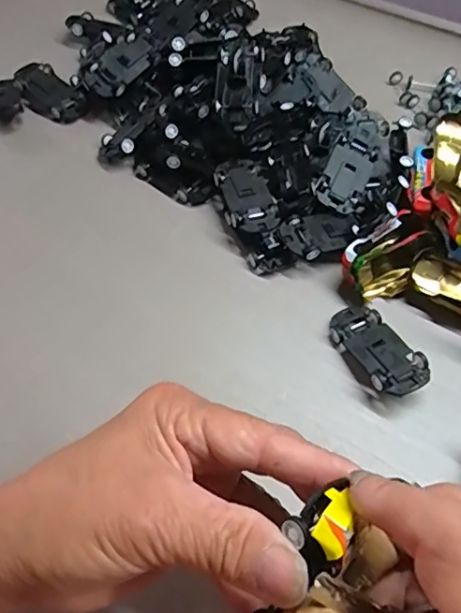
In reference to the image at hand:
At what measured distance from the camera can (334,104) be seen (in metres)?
0.399

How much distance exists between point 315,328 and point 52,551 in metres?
0.196

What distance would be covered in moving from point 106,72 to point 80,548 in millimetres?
340

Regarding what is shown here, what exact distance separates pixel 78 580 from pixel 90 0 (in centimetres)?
54.1

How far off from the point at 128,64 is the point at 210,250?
161 mm

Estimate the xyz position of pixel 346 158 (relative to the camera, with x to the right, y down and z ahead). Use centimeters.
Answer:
(7.7, -9.9, 36.3)

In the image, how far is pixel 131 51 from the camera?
0.411 meters

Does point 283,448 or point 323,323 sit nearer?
point 283,448

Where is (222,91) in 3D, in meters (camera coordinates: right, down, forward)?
(-0.005, -0.144, 0.364)

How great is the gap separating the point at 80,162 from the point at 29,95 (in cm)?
7.4

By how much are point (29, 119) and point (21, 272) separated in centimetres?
11.9

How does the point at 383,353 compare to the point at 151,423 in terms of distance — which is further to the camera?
the point at 383,353

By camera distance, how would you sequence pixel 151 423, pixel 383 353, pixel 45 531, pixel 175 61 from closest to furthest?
pixel 45 531 < pixel 151 423 < pixel 383 353 < pixel 175 61

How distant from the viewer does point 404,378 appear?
293 millimetres

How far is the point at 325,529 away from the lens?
167 mm

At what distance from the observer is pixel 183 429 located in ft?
0.652

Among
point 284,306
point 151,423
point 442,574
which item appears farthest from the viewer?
point 284,306

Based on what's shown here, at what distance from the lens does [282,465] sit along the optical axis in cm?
19.2

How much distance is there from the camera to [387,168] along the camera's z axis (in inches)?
14.99

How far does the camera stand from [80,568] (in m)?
0.176

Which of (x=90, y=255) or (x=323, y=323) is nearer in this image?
(x=323, y=323)

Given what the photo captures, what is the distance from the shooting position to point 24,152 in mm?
416

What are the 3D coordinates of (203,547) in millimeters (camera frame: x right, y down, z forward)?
(-8, 75, 174)
